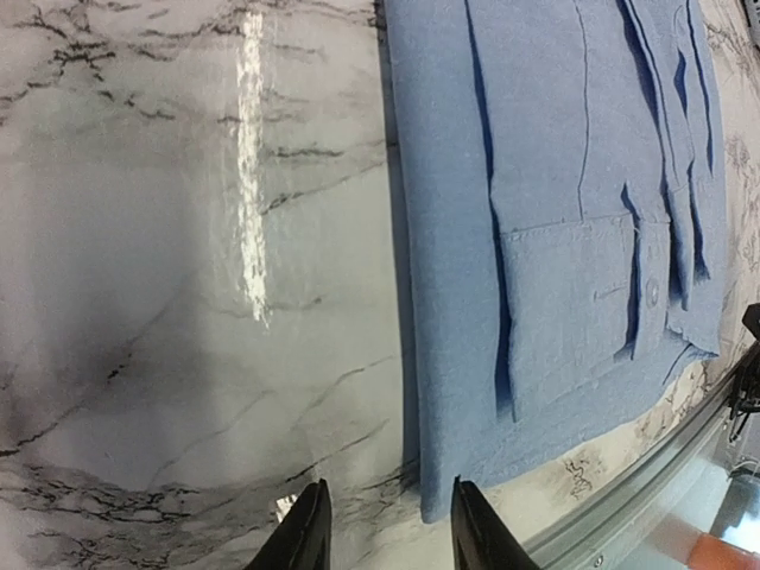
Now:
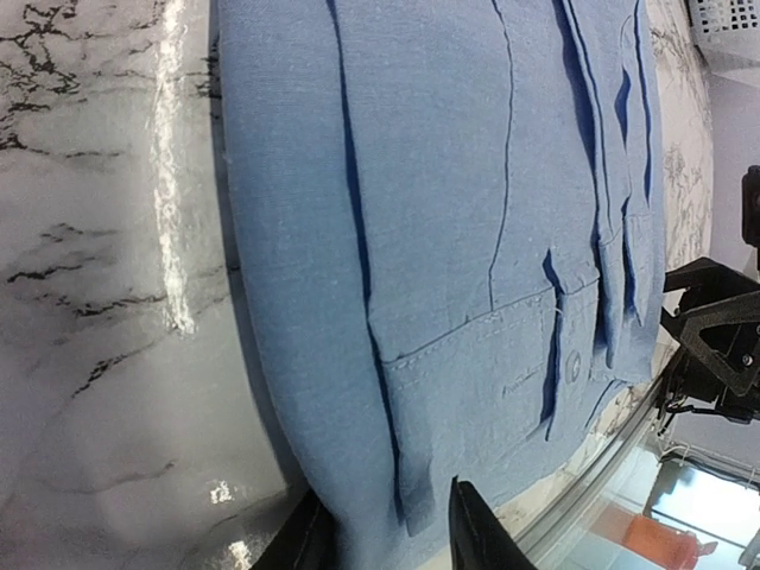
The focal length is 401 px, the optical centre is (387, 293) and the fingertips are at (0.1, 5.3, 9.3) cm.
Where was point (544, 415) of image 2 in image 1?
[629, 335]
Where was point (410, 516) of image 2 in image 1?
[517, 396]
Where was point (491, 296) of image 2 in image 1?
[580, 207]
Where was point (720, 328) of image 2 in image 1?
out of view
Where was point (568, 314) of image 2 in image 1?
[645, 237]
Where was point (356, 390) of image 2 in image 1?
[478, 250]
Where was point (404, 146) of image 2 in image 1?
[513, 72]
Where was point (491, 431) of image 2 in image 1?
[584, 333]
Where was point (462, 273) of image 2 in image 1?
[558, 180]
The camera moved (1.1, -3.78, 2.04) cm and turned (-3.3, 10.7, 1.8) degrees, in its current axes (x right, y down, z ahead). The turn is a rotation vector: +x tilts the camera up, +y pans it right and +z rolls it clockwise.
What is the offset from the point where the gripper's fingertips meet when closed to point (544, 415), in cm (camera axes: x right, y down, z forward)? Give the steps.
Same point in image 1: (629, 335)
Lens distortion: significant, but it mostly cancels in the depth
With the camera's turn undone = (629, 335) rotated by (3.3, -10.7, -1.8) degrees = (536, 303)
Parallax in y = 303 − 415 = -112 px
Pixels from centre = 303 − 293 = 10 px
Depth = (focal length × move down − pixels from centre × move ahead) ÷ parallax = (401 × (-3.78) − 10 × 2.04) ÷ (-112) = (-1515.78 − 20.4) ÷ (-112) = -1536.18 ÷ (-112) = 13.7 cm
Right of the camera ≈ 5.9 cm
Down from the camera ≈ 4.6 cm
From the fingertips = (right, down, depth) − fingertips = (5.9, 4.6, 13.7) − (0.1, 5.3, 9.3) = (5.8, -0.7, 4.4) cm
Between the fingers? no
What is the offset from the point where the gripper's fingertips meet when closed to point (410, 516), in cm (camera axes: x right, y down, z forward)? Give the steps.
Same point in image 1: (517, 396)
Lens distortion: too large to triangulate
Depth by eye ≈ 9.9 cm
Right of the camera ≈ 0.6 cm
Down from the camera ≈ 6.1 cm
From the fingertips = (right, down, depth) − fingertips = (0.6, 6.1, 9.9) − (0.1, 5.3, 9.3) = (0.5, 0.8, 0.6) cm
Between the fingers? maybe
